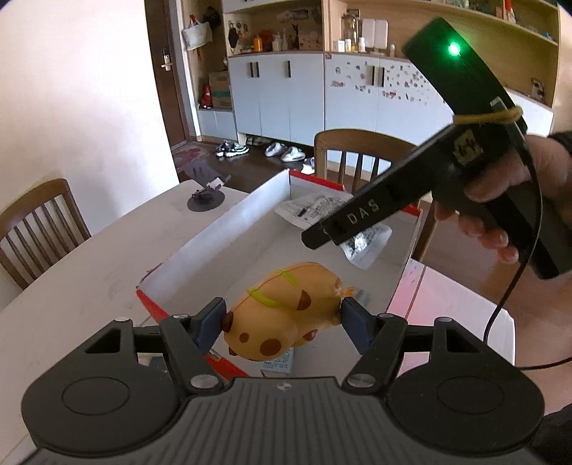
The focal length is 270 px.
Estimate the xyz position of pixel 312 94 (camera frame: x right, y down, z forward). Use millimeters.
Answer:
(227, -1107, 1851)

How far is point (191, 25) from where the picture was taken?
206.4 centimetres

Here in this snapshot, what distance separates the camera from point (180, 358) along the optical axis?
0.227ft

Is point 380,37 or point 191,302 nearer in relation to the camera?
point 191,302

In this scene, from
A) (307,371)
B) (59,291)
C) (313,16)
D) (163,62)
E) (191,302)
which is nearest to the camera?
(307,371)

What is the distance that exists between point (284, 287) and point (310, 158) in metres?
2.263

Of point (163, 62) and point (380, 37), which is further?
point (163, 62)

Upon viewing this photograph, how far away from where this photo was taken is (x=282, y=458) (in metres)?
0.036

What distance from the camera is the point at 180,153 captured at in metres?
2.708

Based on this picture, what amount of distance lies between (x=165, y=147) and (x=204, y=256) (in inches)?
44.68

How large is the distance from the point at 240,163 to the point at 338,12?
63.30 inches

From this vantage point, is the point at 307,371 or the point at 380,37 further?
the point at 380,37

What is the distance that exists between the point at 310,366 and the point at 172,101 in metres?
3.171

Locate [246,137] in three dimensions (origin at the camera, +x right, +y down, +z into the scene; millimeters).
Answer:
(-387, -1035, 2627)

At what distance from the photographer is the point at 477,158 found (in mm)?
103

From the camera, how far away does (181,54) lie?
2.232 m

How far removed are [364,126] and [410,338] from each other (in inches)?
77.05

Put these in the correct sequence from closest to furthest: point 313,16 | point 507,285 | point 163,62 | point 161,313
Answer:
point 161,313 → point 507,285 → point 313,16 → point 163,62

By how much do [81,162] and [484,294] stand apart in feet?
6.872

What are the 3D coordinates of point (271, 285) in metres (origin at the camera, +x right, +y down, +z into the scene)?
(-0.006, 0.024, 0.137)

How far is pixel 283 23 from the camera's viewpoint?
1863 millimetres

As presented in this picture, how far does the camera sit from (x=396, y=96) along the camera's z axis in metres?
1.487

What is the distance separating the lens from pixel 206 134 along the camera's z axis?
288.7 centimetres
